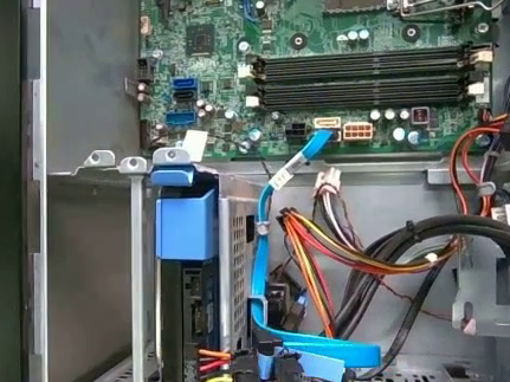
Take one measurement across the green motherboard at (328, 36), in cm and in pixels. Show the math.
True span ≈ 24.4 cm
Edge pixels: (141, 36), (491, 36)
Span in the image = 491 - 141 = 350 px
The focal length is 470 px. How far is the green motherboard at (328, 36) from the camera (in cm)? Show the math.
Distance from the camera = focal length · true span / span in the image = 470 · 24.4 / 350 = 32.8 cm
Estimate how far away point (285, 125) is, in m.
0.320
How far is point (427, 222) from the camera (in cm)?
26.6
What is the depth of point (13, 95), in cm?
20.2
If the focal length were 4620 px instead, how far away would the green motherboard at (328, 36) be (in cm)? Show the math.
Distance from the camera = focal length · true span / span in the image = 4620 · 24.4 / 350 = 322.1 cm
